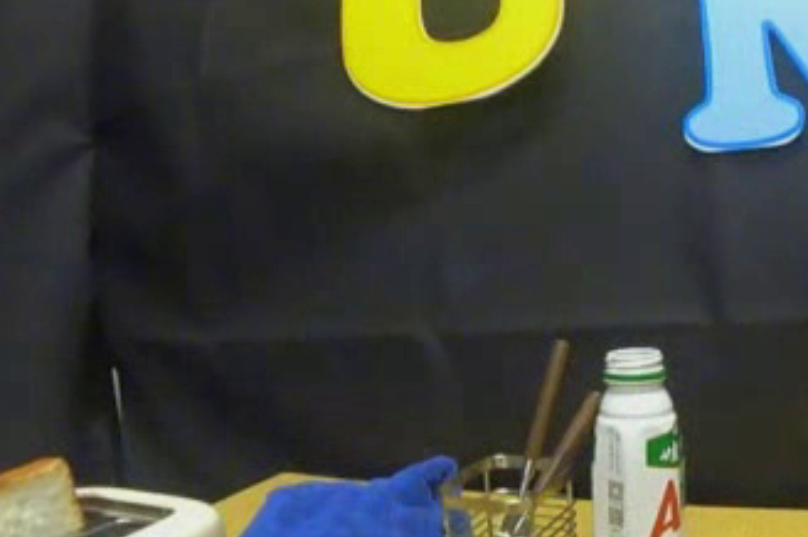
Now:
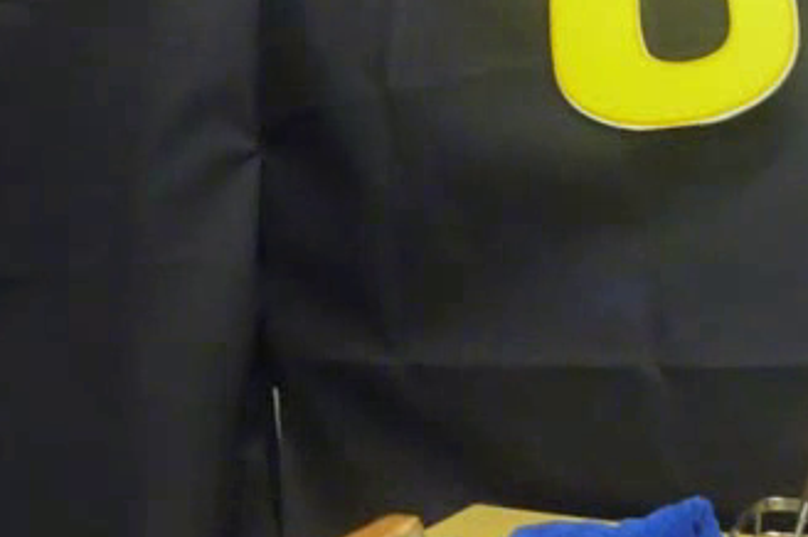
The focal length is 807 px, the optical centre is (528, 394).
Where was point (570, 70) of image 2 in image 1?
[356, 54]
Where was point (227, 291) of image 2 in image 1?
[61, 279]
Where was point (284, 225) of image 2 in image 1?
[112, 213]
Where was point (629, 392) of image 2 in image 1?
[409, 361]
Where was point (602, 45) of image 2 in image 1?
[385, 29]
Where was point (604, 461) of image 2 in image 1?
[391, 428]
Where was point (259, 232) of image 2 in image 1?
[91, 221]
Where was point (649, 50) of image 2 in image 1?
[426, 31]
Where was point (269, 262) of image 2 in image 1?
[100, 249]
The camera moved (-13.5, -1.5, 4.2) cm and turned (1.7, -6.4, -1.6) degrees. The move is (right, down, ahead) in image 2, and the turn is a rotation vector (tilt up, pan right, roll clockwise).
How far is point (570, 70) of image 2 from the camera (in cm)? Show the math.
Match in image 1: (356, 54)
Lens distortion: too large to triangulate
Depth by eye ≈ 80.7 cm
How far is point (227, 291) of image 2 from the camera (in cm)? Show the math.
Match in image 1: (61, 279)
Lens distortion: too large to triangulate
Depth by eye ≈ 102.8 cm
